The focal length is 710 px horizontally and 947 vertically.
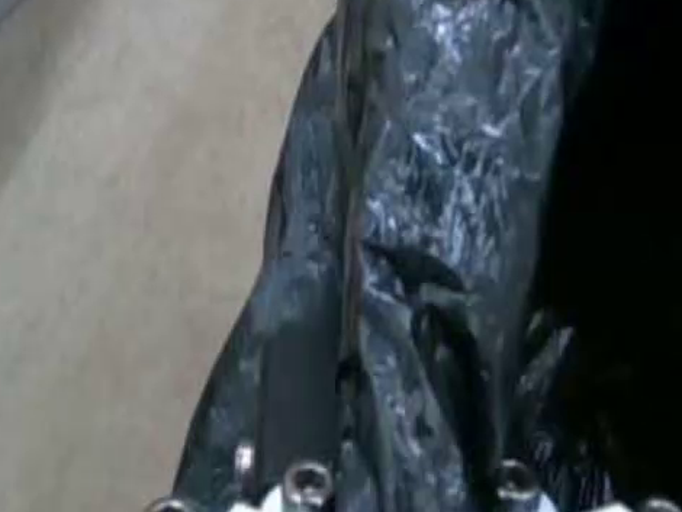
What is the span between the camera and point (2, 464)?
1.452 ft

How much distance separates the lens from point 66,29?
62.5 centimetres

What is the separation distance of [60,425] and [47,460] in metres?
0.02

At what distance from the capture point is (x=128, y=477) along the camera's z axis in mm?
449

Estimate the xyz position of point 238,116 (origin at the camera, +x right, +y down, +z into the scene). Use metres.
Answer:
(-0.086, -0.087, 0.596)

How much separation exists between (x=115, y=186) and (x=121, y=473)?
183 millimetres

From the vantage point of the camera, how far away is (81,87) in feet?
1.96

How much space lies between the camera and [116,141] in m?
0.57

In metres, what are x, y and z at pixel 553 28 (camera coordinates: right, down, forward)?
(0.036, -0.028, 0.123)

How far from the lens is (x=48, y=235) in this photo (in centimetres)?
52.6

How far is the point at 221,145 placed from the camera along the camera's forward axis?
58.0 centimetres

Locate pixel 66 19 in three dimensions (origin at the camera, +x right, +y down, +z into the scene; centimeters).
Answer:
(-24.6, -15.9, 63.0)

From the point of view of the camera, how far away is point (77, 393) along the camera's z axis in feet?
1.54

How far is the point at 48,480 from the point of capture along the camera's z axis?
1.449ft
